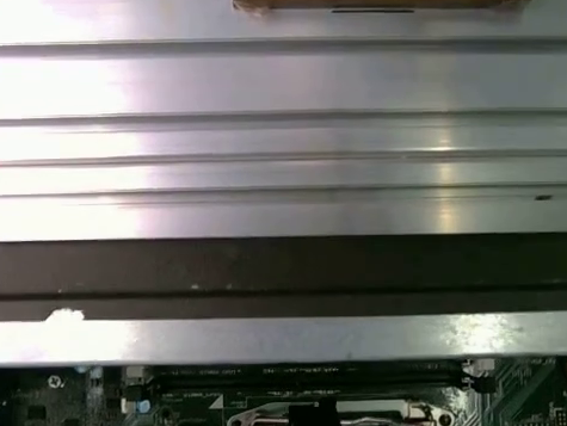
Operator: which one closer to camera, the spot at pixel (x=339, y=374) or the spot at pixel (x=73, y=20)?
Robot: spot at pixel (x=339, y=374)
Operator: Estimate the camera's range to the spot at pixel (x=228, y=210). Use cm. Roughly is fine.
Robot: 25
Operator: How far away from the viewer does the spot at pixel (x=542, y=181) sit (cm)? Roughly is fine.
Robot: 26
Operator: Find the distance between the spot at pixel (x=214, y=30) and the camera. Use cm. Roughly is fine.
Robot: 26
Operator: Which of the spot at pixel (x=277, y=388) and the spot at pixel (x=219, y=187) is the camera farther from?
Robot: spot at pixel (x=219, y=187)
Operator: Straight-line distance, the spot at pixel (x=228, y=210) to the spot at pixel (x=542, y=181) (cm)? Roughly is fine.
Robot: 17
Operator: Report the point-to-point distance between the spot at pixel (x=73, y=20) and the spot at pixel (x=277, y=388). Use cm. Roughly is fine.
Robot: 22
